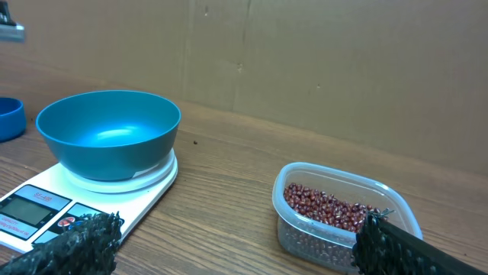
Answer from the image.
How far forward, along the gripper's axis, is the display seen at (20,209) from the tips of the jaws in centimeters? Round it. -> 14
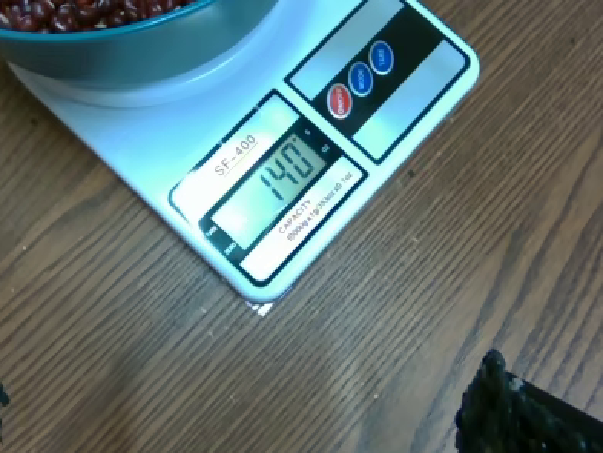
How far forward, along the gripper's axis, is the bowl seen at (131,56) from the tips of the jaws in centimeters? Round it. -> 9
